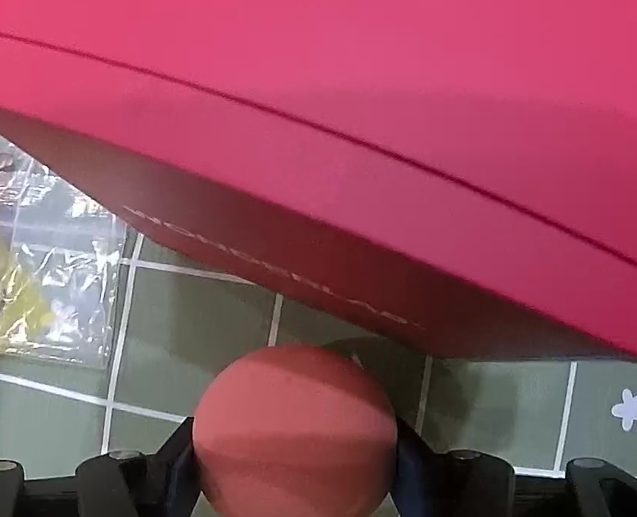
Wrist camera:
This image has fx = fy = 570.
The estimated depth of the surface at (124, 107) from the camera is 64 mm.
Along the camera's viewing axis, the surface at (580, 392) is 170 mm out.
The surface at (575, 8) sits 66 mm from the camera.
Comparing how far the surface at (117, 305) and the surface at (29, 69) are from the camera, the nearer is the surface at (29, 69).
The surface at (99, 452) lies at roughly 169 mm from the camera.
From the lens, the surface at (341, 40) is about 65 mm away.
The surface at (29, 69) and the surface at (580, 392) are 177 mm apart.
